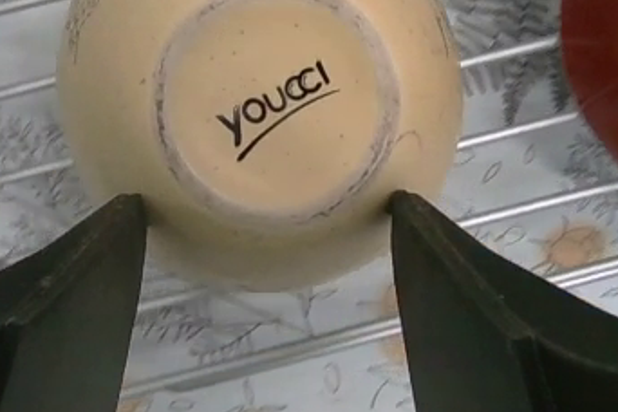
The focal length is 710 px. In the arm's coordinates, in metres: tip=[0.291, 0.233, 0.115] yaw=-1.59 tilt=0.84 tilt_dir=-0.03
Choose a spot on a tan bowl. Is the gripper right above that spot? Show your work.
Tan bowl: pixel (259, 76)
Going straight down, the gripper lands at: (267, 211)
Error right in the picture ≈ -0.002 m
Error up in the picture ≈ 0.028 m
Picture right, in the arm's axes = (cos(yaw), sin(yaw)) = (cos(-1.59), sin(-1.59)) = (-0.019, -1.000)
Picture up, in the arm's axes = (-sin(yaw), cos(yaw)) = (1.000, -0.019)
Move = error right * picture right + error up * picture up = -0.002 * (-0.019, -1.000) + 0.028 * (1.000, -0.019) = (0.028, 0.001) m
New position = tip + move = (0.291, 0.233) + (0.028, 0.001) = (0.319, 0.234) m
Length of the move = sqrt(0.028^2 + 0.001^2) = 0.028 m
Lined up (within 0.02 m)? 0.028 >= 0.02, so no
